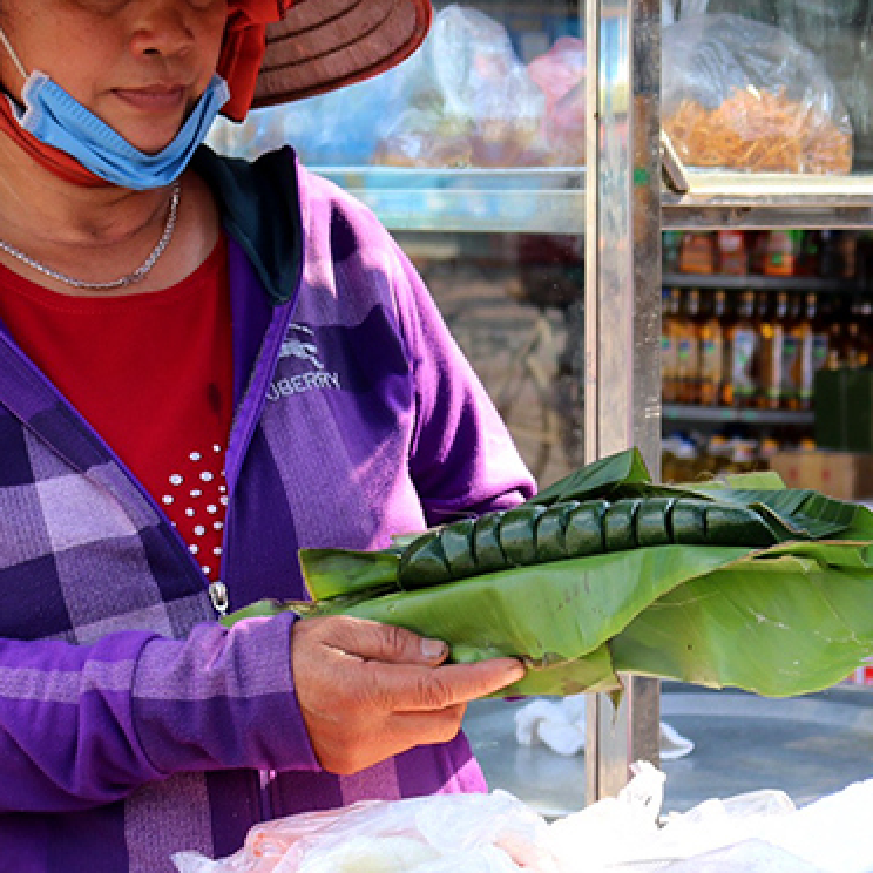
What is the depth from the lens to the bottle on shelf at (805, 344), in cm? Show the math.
Edges: (808, 293), (806, 409)
Real size across the view ≈ 33.7 cm
Size in the image = √((808 − 806)² + (409 − 293)²) = 116 px
Focal length ≈ 1820 px
Distance from the camera = focal length × real size ÷ size in the image = 1820 × 33.7 ÷ 116 = 528.7 cm
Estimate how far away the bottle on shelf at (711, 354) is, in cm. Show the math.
Edges: (714, 292), (714, 405)
Real size across the view ≈ 33.7 cm
Size in the image = 405 − 292 = 113 px
Distance from the camera = focal length × real size ÷ size in the image = 1820 × 33.7 ÷ 113 = 542.8 cm
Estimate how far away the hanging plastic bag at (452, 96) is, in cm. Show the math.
Edges: (380, 147), (546, 147)
Real size across the view ≈ 21.4 cm
Size in the image = 546 − 380 = 166 px
Distance from the camera = focal length × real size ÷ size in the image = 1820 × 21.4 ÷ 166 = 234.6 cm
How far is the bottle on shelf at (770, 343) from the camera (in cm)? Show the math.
Edges: (777, 293), (774, 409)
Real size across the view ≈ 33.9 cm
Size in the image = √((777 − 774)² + (409 − 293)²) = 116 px
Distance from the camera = focal length × real size ÷ size in the image = 1820 × 33.9 ÷ 116 = 531.9 cm
